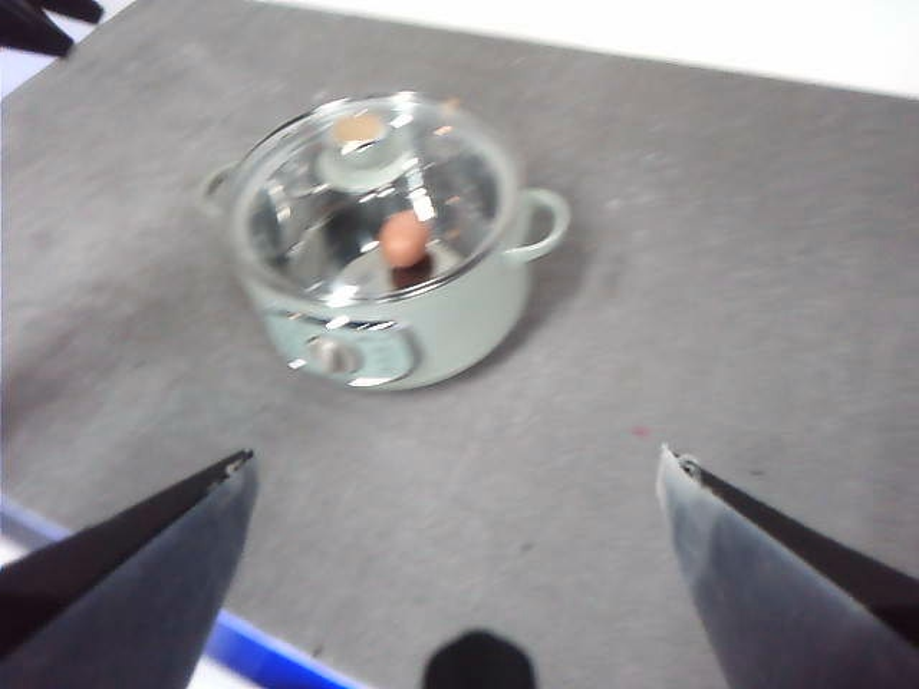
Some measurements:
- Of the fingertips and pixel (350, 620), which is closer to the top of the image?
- The fingertips
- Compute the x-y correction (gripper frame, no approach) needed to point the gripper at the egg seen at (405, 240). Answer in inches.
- Left by 2.2 inches, down by 1.8 inches
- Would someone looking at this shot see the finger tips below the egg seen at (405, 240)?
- Yes
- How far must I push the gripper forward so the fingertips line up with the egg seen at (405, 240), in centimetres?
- 43.3 centimetres
